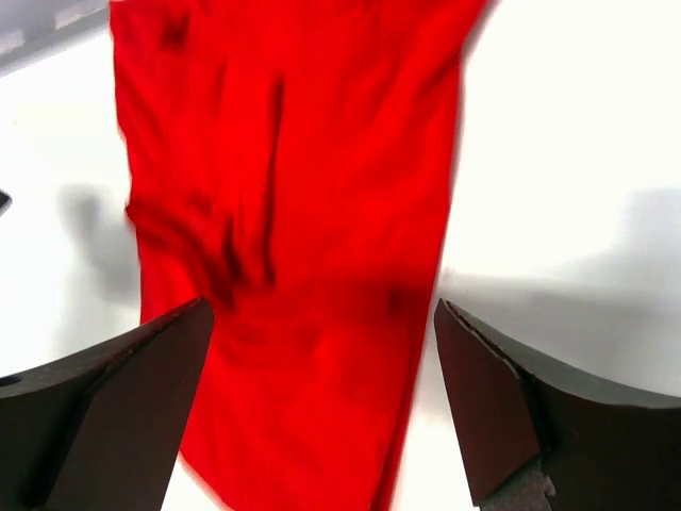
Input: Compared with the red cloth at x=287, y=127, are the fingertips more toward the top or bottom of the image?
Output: Bottom
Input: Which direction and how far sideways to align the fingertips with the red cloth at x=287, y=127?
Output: 2.6 centimetres left
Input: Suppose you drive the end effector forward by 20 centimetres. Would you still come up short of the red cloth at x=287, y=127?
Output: No
